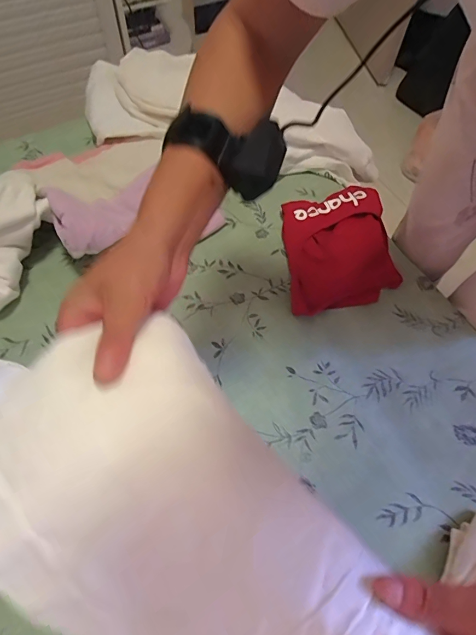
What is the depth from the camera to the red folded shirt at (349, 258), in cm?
69.3
